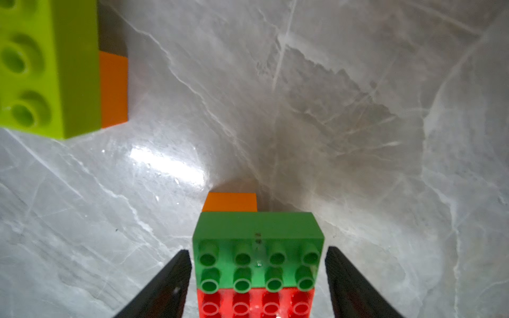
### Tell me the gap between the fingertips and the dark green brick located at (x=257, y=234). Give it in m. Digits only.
0.02

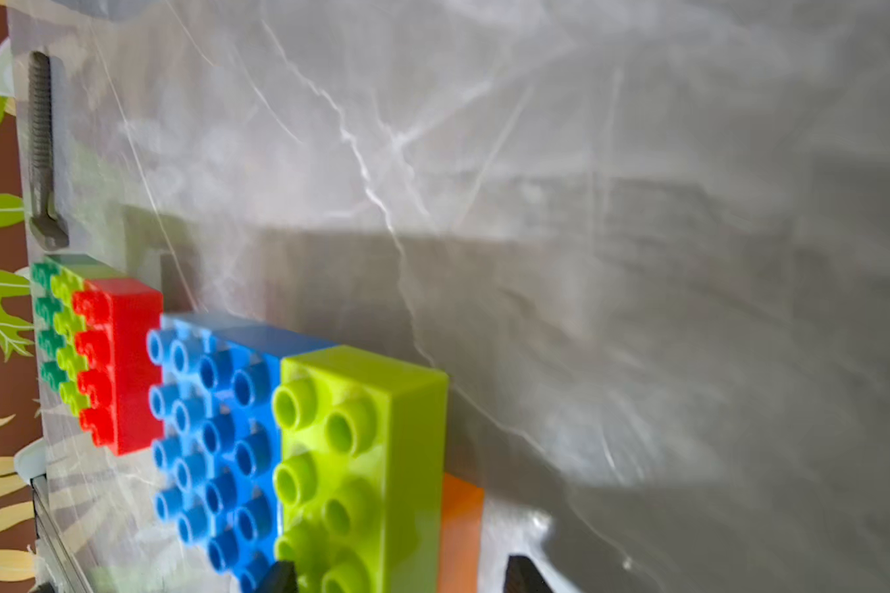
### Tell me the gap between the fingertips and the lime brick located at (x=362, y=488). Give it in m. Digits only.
0.03

